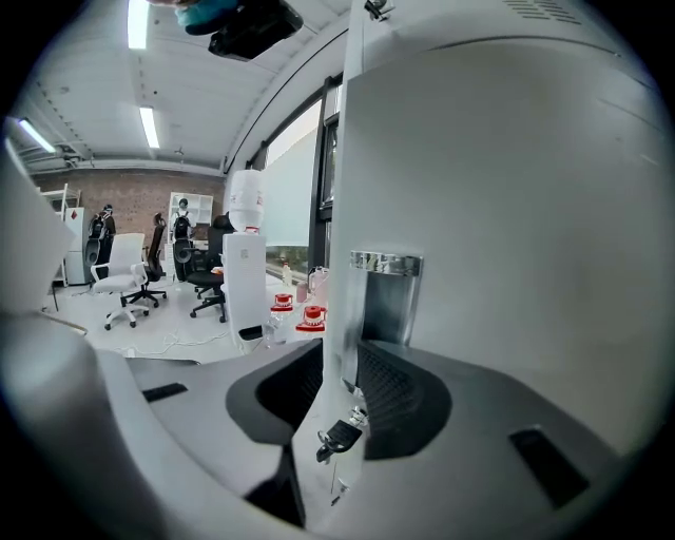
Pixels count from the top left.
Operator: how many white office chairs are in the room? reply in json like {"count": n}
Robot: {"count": 1}
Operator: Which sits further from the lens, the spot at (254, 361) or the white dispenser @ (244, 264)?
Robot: The white dispenser @ (244, 264).
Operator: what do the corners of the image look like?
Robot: dark, with a rounded vignette
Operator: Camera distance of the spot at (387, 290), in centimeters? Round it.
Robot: 11cm.
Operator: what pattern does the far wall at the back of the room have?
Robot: it has a reddish-brown brick pattern.
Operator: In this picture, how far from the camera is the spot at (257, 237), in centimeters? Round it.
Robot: 108cm.
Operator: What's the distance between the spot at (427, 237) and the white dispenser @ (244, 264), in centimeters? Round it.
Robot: 120cm.
